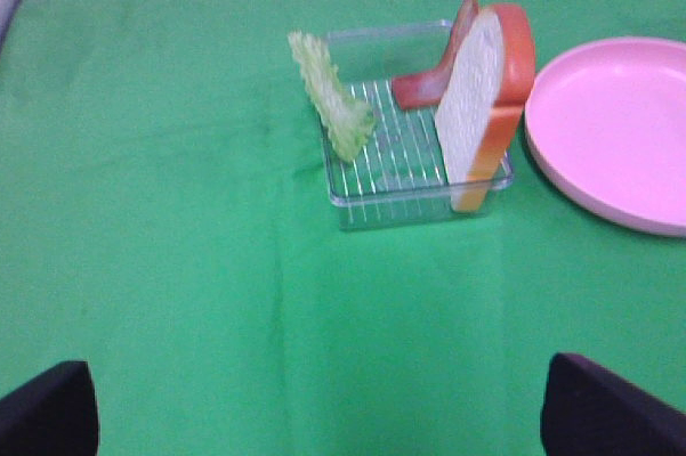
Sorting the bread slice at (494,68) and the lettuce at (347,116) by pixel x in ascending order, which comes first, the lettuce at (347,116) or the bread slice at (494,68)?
the lettuce
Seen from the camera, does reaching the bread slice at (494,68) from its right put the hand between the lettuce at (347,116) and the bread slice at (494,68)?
no
